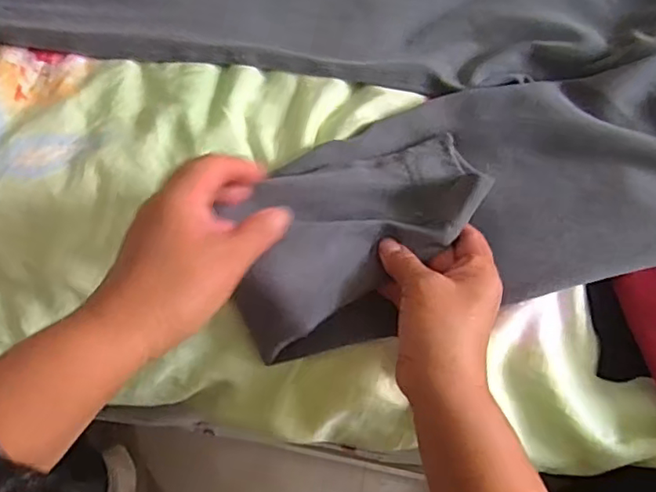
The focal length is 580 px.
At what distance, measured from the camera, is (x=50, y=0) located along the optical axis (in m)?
0.502

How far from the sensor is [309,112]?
462 millimetres

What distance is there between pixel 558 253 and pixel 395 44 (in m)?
0.225

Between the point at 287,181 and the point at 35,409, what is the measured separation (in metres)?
0.215

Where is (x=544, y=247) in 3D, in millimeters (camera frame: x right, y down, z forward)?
(154, 1, 409)

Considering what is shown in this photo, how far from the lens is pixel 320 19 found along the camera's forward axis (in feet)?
1.670

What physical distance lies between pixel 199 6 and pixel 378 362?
346mm

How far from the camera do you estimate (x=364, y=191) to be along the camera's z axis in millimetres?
425

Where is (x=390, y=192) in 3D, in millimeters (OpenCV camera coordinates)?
(46, -40, 425)

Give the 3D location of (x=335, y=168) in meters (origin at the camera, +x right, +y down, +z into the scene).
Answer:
(0.006, -0.058, 0.427)

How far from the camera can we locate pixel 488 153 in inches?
17.20

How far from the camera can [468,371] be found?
344mm

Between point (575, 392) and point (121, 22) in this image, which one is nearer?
point (575, 392)

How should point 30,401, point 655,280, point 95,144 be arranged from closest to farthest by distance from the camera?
point 30,401 < point 655,280 < point 95,144

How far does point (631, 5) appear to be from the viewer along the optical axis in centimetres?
47.8

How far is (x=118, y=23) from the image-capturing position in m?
0.495

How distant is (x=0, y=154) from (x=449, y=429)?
1.275ft

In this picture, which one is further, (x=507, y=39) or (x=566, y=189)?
(x=507, y=39)

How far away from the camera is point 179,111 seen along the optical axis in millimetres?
465

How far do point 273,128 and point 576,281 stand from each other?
0.257 m

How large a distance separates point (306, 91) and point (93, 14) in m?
0.198

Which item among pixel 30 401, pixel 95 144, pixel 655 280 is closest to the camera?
pixel 30 401

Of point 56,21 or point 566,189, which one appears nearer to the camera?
point 566,189
